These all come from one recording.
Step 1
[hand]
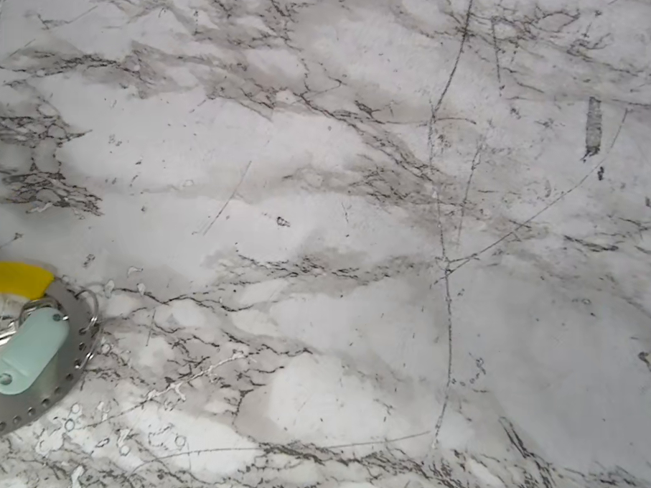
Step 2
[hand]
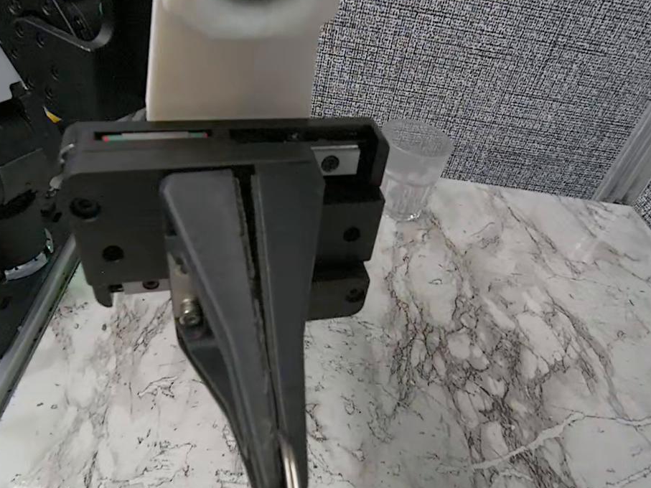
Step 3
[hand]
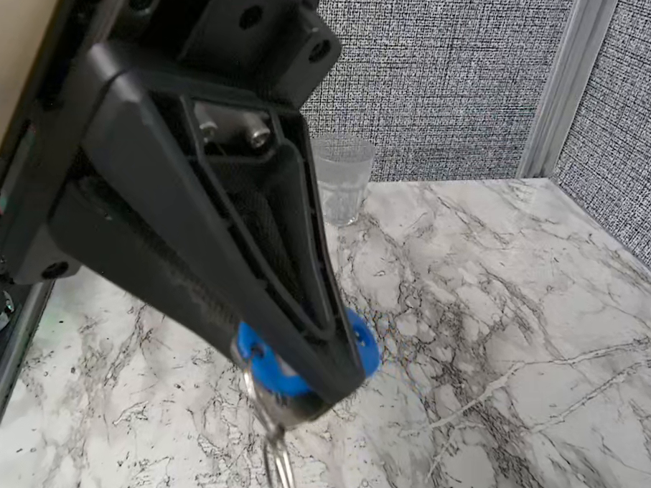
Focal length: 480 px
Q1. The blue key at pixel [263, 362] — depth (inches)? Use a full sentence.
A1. The depth of the blue key at pixel [263, 362] is 4.2 in.

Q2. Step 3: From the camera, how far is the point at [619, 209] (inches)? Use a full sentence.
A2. The z-distance from the camera to the point at [619, 209] is 27.8 in.

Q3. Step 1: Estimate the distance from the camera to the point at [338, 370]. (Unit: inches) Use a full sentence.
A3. The distance from the camera to the point at [338, 370] comes out to 10.2 in.

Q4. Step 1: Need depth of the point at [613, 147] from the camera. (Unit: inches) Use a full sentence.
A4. The estimated depth of the point at [613, 147] from the camera is 12.3 in.

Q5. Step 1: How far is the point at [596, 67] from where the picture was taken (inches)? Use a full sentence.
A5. The point at [596, 67] appears at a camera distance of 13.1 in.

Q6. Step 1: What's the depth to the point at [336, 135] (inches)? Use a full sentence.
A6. By my estimate, the point at [336, 135] is 12.3 in from the camera.

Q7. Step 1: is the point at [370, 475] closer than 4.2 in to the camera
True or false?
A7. False

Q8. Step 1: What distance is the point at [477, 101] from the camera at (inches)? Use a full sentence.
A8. In camera coordinates, the point at [477, 101] has a depth of 12.7 in.

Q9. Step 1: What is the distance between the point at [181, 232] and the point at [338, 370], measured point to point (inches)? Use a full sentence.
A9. A string stretched from the point at [181, 232] to the point at [338, 370] would measure 4.7 in.

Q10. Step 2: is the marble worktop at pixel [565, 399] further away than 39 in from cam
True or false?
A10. False

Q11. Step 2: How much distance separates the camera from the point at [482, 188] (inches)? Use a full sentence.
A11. Measured from the camera, the point at [482, 188] is 27.3 in away.

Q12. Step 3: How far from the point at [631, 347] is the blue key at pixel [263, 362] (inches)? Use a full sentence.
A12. The direct distance between the blue key at pixel [263, 362] and the point at [631, 347] works out to 20.5 in.

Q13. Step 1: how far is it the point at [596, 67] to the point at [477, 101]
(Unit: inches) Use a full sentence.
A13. The actual distance between the point at [596, 67] and the point at [477, 101] is close to 3.4 in.

